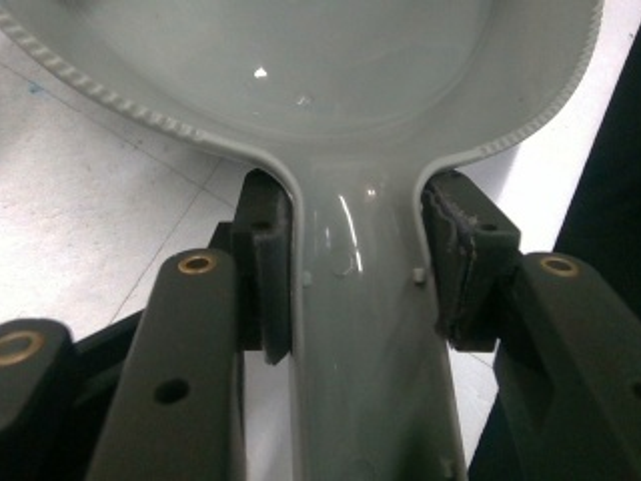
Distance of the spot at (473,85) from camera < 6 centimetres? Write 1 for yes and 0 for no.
0
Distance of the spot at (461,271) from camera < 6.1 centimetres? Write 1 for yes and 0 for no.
0
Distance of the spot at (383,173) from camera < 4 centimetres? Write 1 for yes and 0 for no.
0
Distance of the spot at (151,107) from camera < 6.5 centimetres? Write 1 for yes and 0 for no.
0
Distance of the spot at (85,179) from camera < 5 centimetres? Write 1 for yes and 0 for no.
0
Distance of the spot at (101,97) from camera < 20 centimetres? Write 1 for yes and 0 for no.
1
